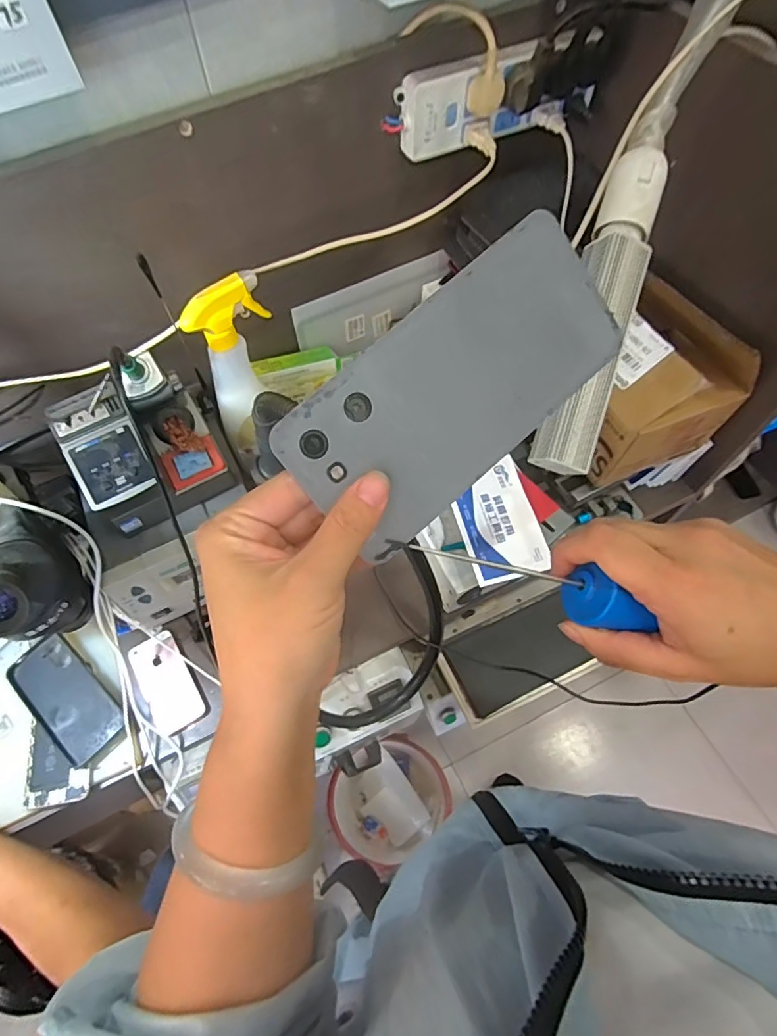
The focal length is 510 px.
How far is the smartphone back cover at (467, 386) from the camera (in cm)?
22.3
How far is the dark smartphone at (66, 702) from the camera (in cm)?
62.6
